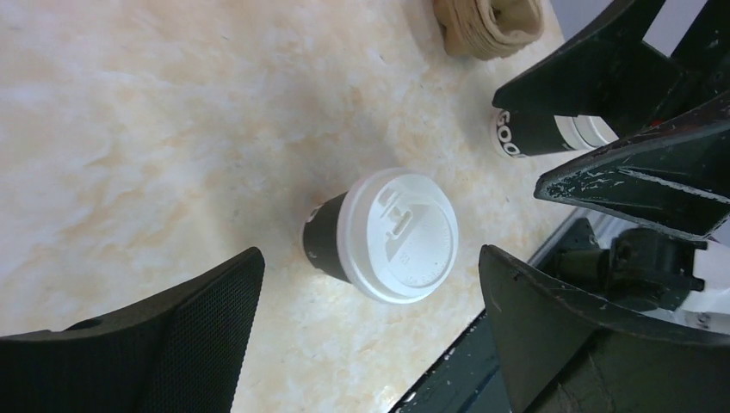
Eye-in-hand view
Between the spot at (497, 169) and the cup located at (368, 258), the one more in the foreground is the cup located at (368, 258).
The distance between the camera and the spot at (616, 212) comes out to 7.0 inches.
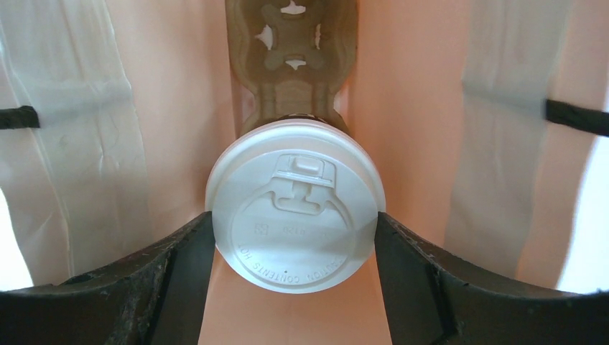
Between the spot at (174, 264) and the takeout coffee located at (293, 215), the one more in the foreground is the spot at (174, 264).
The distance between the camera and the spot at (352, 263) comes out to 5.8 inches.
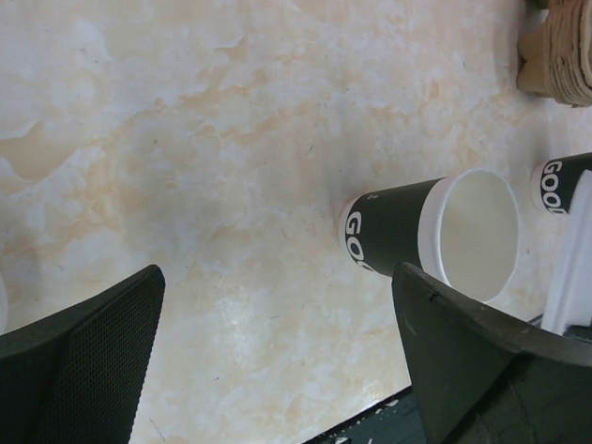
The distance between the camera and the spot at (153, 106) comes out to 10.0 inches.
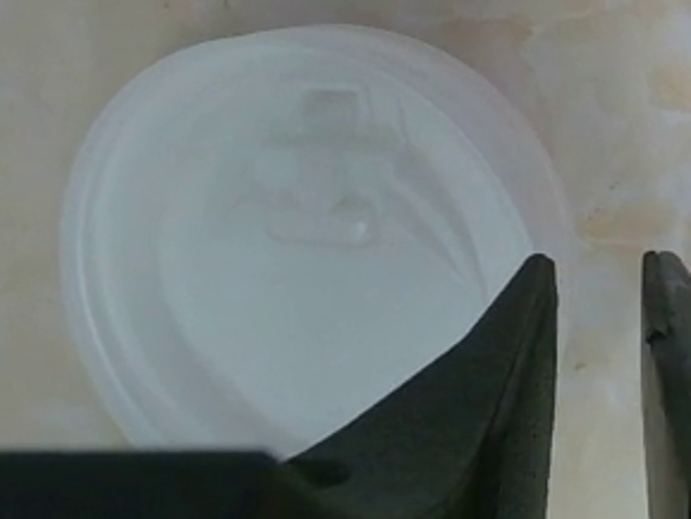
The distance between the camera and the spot at (108, 252) comes out to 8.6 inches.
